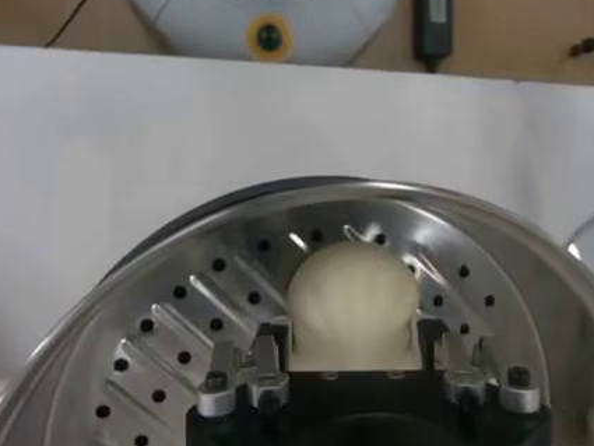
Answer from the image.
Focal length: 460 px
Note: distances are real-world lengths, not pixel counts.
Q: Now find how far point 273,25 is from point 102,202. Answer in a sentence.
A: A straight line from point 102,202 to point 273,25 would be 65.7 centimetres long.
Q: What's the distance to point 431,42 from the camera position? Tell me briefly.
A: Looking through the camera, point 431,42 is about 117.3 centimetres away.
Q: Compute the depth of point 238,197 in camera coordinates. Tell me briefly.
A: Point 238,197 has a depth from the camera of 18.4 centimetres.
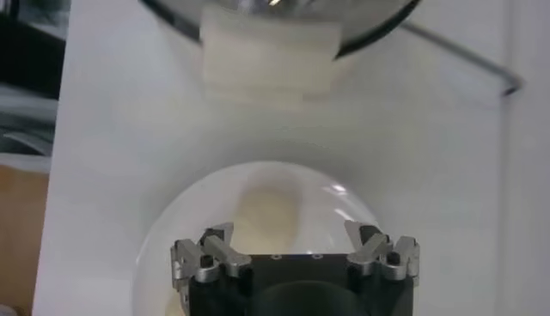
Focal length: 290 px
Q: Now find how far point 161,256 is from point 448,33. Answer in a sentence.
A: A straight line from point 448,33 to point 161,256 would be 47.0 centimetres long.
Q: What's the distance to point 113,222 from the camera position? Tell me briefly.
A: Looking through the camera, point 113,222 is about 33.3 centimetres away.
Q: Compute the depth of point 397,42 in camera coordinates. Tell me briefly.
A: Point 397,42 has a depth from the camera of 37.9 centimetres.
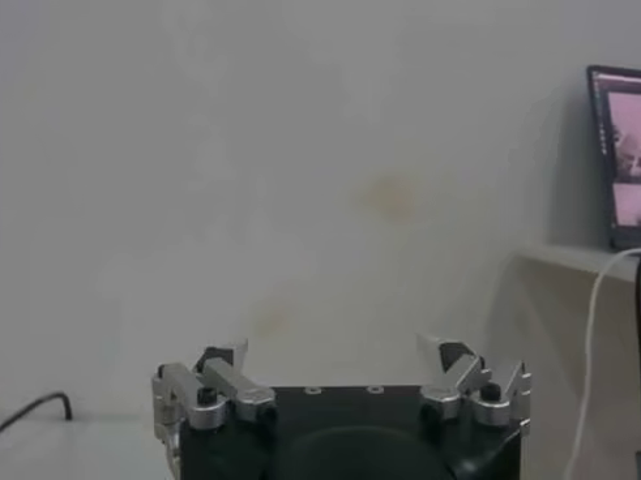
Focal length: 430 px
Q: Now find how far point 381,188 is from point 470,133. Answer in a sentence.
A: A straight line from point 470,133 to point 381,188 would be 15.0 centimetres long.
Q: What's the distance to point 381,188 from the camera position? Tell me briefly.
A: Looking through the camera, point 381,188 is about 59.1 centimetres away.
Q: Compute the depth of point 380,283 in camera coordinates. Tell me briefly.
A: Point 380,283 has a depth from the camera of 59.7 centimetres.
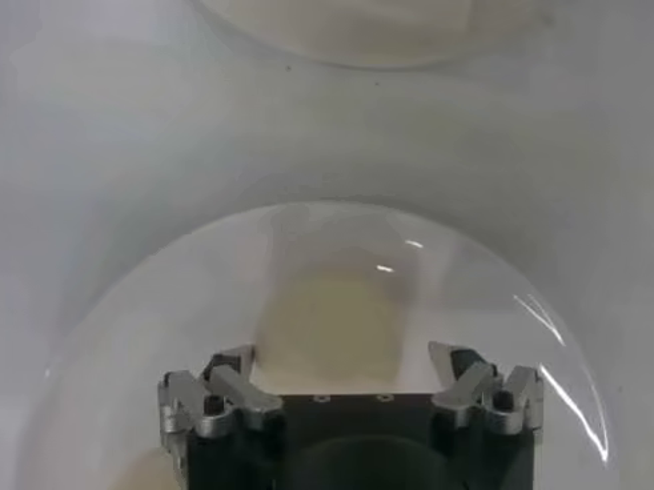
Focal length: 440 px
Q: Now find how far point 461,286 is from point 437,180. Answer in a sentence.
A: A straight line from point 437,180 to point 461,286 would be 5.9 centimetres long.
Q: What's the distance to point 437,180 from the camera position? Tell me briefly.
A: Looking through the camera, point 437,180 is about 24.3 centimetres away.
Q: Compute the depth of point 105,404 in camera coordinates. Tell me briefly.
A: Point 105,404 has a depth from the camera of 22.7 centimetres.
